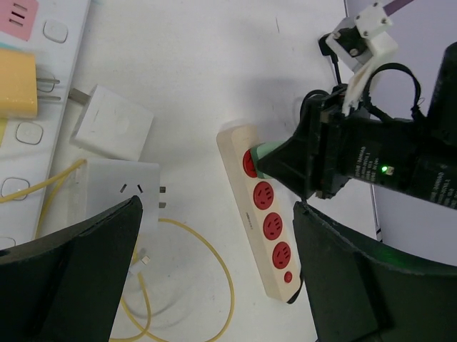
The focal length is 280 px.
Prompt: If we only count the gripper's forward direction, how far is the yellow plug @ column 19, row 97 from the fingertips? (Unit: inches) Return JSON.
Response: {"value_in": 2.7}

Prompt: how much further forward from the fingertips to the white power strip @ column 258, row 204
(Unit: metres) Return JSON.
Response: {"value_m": 0.113}

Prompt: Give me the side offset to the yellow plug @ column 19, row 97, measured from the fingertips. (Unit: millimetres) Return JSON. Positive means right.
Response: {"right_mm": -129}

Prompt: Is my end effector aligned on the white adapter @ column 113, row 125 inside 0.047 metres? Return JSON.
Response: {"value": false}

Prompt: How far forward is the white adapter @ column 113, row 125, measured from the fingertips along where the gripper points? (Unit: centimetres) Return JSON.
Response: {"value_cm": 10.3}

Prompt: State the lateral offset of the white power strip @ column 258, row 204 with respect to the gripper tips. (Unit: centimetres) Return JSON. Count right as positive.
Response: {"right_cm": 4.3}

